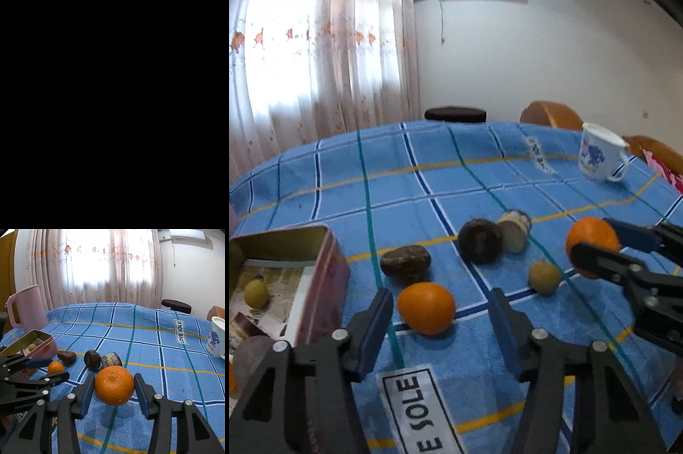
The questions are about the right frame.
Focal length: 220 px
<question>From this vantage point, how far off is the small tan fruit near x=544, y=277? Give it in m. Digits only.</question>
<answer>0.154</answer>
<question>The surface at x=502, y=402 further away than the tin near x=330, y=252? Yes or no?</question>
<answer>no</answer>
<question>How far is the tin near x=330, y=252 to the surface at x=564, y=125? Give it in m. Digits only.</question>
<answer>1.408</answer>
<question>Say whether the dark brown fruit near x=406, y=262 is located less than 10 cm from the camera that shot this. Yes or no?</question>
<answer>no</answer>
